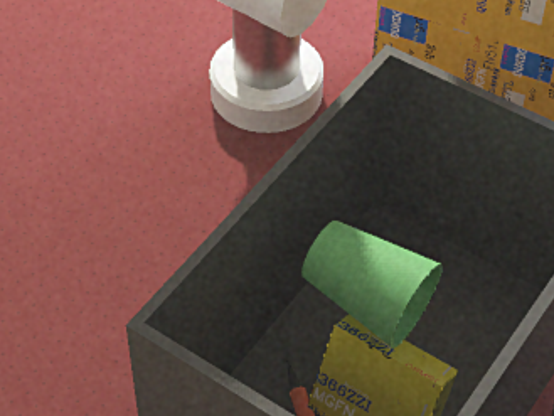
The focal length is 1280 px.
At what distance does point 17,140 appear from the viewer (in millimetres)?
1094

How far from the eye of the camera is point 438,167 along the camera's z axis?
97.3cm

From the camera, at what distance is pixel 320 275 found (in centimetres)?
86.6

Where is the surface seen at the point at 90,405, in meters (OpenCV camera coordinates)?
(-0.136, 0.143, 0.930)

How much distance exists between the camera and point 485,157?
3.065 ft

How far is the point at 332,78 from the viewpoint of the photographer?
114.6 centimetres

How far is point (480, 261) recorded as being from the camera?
1.013 meters

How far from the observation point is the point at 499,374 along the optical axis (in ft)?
2.466

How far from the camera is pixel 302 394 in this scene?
92.1cm

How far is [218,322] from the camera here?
875mm
